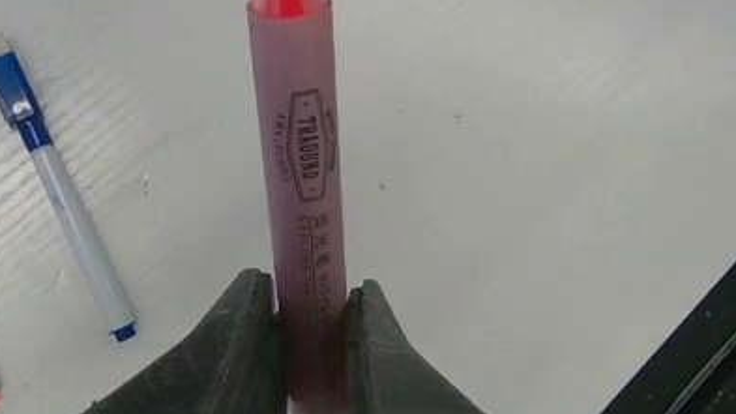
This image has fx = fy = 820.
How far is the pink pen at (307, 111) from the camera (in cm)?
10.4
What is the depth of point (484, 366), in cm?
32.9
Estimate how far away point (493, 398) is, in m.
0.33
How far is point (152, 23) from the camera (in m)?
0.30
